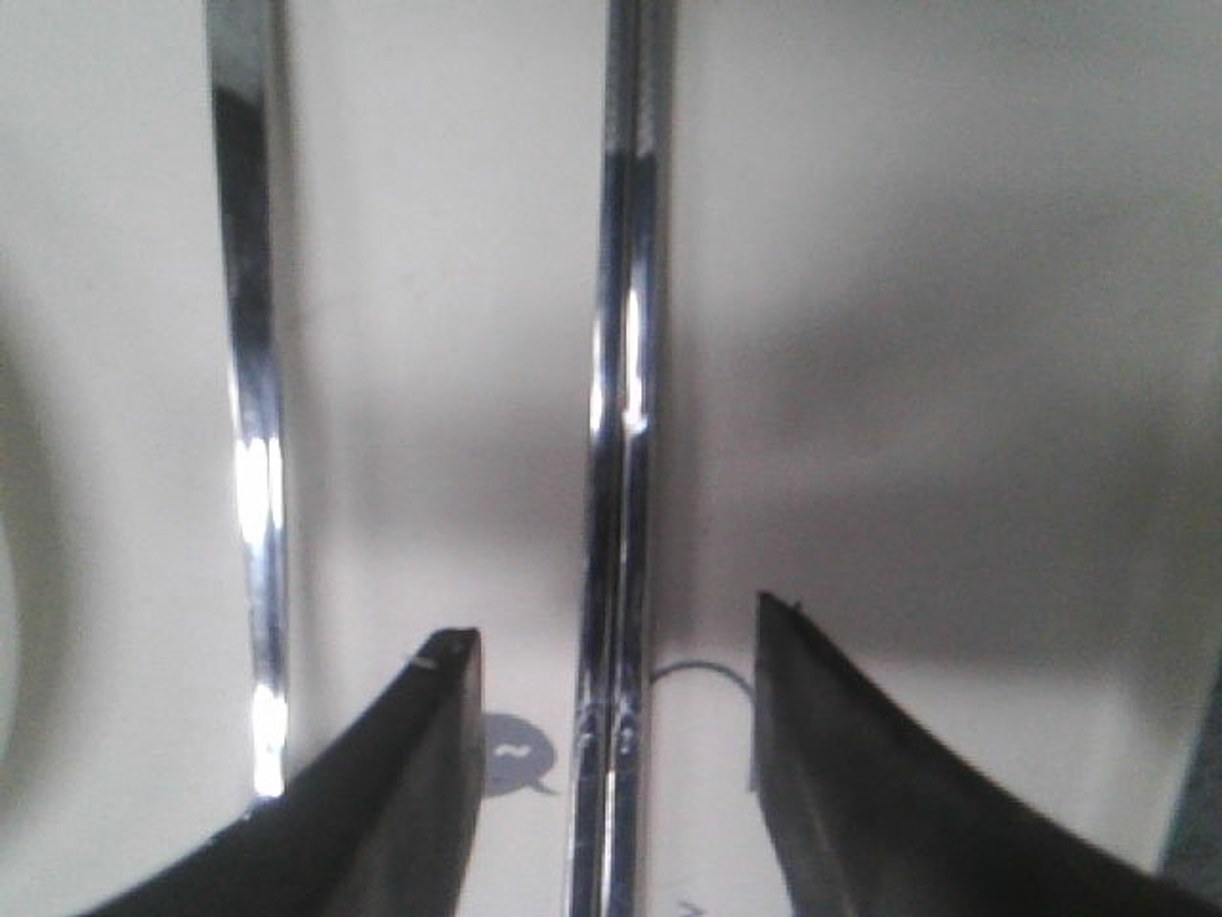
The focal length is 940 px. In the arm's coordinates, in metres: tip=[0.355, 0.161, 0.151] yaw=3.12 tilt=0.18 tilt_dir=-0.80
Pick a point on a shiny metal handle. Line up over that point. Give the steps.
Shiny metal handle: at (613, 686)
Going straight down, the gripper lands at: (653, 586)
Error right in the image: about -0.008 m
Error up in the image: about -0.018 m
Image right, in the arm's axes = (cos(yaw), sin(yaw)) = (cos(3.12), sin(3.12)) = (-1.000, 0.022)
Image up, in the arm's axes = (-sin(yaw), cos(yaw)) = (-0.022, -1.000)
Move = error right * image right + error up * image up = -0.008 * (-1.000, 0.022) + (-0.018) * (-0.022, -1.000) = (0.008, 0.018) m
New position = tip + move = (0.355, 0.161) + (0.008, 0.018) = (0.363, 0.179) m
Length of the move = sqrt(0.008^2 + 0.018^2) = 0.01970 m
Lined up already (within 0.02 m)? 0.01970 < 0.02, so yes
